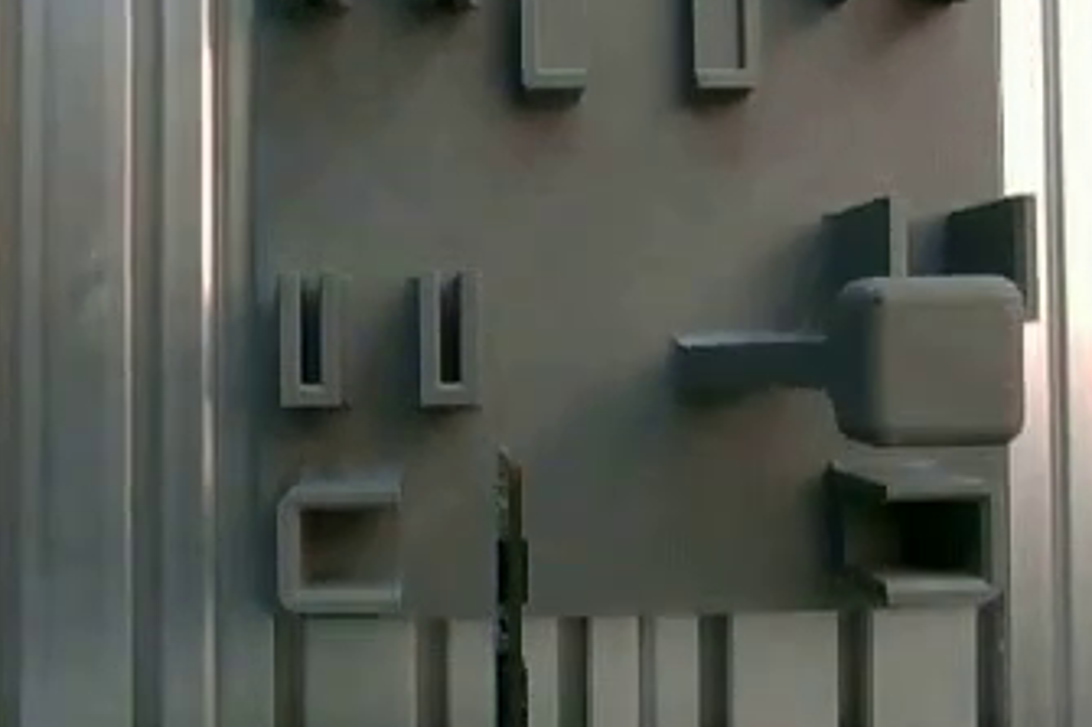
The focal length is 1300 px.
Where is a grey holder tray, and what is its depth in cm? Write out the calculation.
Position in the image: (607, 102)
Edges: (254, 228), (1027, 219)
Apparent span = sqrt((1027 - 254)^2 + (228 - 219)^2) = 773 px
Physical span: about 20.0 cm
Depth = focal length * physical span / apparent span = 1300 * 20.0 / 773 = 33.6 cm
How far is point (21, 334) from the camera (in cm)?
35.9
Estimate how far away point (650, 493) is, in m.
0.356
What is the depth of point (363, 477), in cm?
35.4
